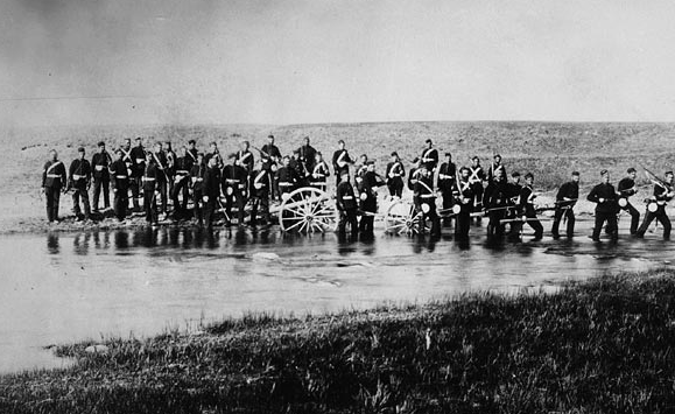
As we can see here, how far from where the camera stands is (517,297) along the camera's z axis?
31.6ft

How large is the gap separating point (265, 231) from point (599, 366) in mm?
12545

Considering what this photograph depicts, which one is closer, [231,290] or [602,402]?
[602,402]

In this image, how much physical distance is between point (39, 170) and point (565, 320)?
33.9m

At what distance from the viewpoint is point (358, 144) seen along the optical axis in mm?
51204

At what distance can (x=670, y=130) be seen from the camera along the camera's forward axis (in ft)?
176

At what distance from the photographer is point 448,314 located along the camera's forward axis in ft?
28.9

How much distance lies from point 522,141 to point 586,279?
4211cm

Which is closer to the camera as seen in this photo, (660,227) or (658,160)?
(660,227)

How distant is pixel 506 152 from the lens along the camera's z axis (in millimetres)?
49022

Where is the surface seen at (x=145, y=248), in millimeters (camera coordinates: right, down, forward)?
(-4165, 909, 15639)

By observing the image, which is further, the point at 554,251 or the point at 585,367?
the point at 554,251

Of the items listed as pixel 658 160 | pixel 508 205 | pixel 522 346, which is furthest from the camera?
pixel 658 160

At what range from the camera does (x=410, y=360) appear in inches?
289

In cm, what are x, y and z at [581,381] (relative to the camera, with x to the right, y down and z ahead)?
(236, 169, 703)

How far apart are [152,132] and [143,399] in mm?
54238

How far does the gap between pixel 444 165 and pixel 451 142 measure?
31798 millimetres

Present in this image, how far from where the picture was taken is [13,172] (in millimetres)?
36623

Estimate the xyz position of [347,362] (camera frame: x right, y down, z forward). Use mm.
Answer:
(103, 1529, 7136)

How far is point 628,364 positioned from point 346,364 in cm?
299

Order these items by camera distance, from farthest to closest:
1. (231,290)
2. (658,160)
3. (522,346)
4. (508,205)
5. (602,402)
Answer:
(658,160), (508,205), (231,290), (522,346), (602,402)

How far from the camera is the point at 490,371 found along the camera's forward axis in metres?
7.18

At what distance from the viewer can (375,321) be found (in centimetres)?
840
